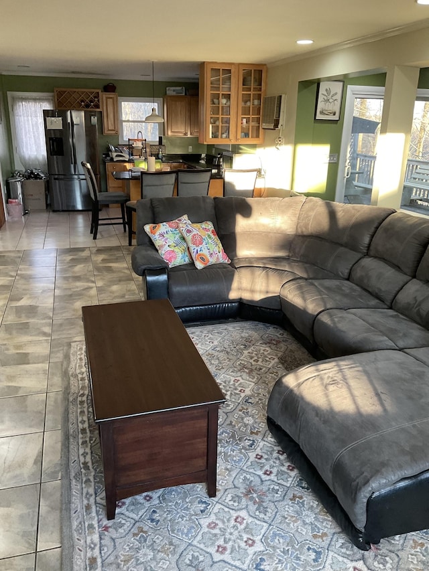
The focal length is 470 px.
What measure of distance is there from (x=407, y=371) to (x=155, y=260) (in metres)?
2.12

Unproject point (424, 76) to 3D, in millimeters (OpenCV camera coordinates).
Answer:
(2777, -2764, 6234)

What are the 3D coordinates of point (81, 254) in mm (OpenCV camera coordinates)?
(-1705, -404, 6043)

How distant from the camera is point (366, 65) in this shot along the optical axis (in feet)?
14.9

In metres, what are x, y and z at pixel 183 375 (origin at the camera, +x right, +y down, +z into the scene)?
(-0.15, 0.42, 2.22)

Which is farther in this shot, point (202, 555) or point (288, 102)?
point (288, 102)

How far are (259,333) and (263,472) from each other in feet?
5.19

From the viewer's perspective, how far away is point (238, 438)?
8.48 ft

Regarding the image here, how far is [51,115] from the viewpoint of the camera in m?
8.30

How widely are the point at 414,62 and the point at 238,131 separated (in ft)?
10.6

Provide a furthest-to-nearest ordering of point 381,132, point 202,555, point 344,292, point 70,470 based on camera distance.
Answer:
1. point 381,132
2. point 344,292
3. point 70,470
4. point 202,555

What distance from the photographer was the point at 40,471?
2309 mm

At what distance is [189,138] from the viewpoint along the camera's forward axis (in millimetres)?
9984

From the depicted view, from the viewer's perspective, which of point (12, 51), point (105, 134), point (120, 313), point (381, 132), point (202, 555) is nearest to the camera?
point (202, 555)

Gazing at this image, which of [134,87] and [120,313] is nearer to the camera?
[120,313]

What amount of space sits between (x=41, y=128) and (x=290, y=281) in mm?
7471

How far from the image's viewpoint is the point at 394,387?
2.21m

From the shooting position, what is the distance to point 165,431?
6.65ft

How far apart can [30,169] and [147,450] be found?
8.65 m

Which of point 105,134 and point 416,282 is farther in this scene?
point 105,134

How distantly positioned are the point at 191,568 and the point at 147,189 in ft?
15.3

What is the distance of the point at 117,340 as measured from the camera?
2.57 meters

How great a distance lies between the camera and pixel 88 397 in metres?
2.90
